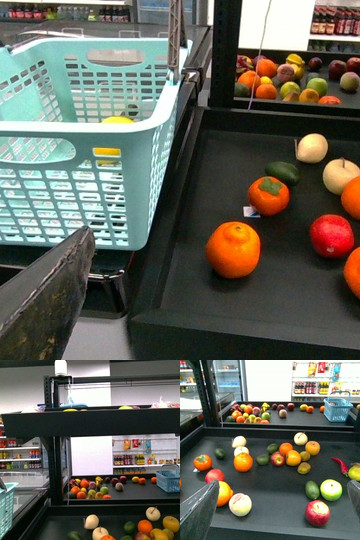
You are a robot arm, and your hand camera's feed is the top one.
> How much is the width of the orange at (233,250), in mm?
Probably around 89 mm.
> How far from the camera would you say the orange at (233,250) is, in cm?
It's about 53.3 cm away.
